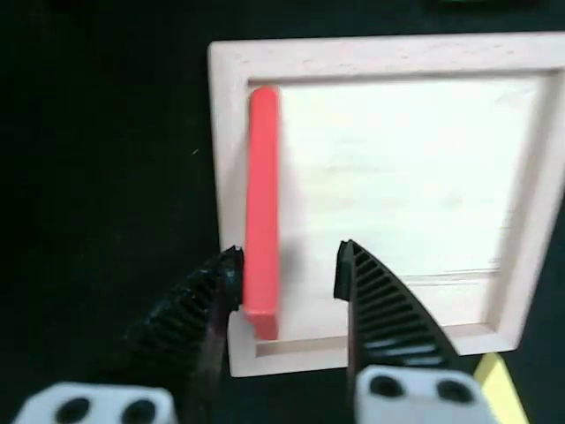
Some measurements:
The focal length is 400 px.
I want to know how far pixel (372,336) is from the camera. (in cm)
About 9.1 cm from the camera.
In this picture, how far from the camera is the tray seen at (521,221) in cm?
I'd say 15.0 cm.
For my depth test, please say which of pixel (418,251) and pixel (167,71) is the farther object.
Pixel (418,251) is further away.
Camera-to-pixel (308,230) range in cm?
It's about 14.2 cm away.
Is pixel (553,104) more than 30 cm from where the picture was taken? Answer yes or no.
No.
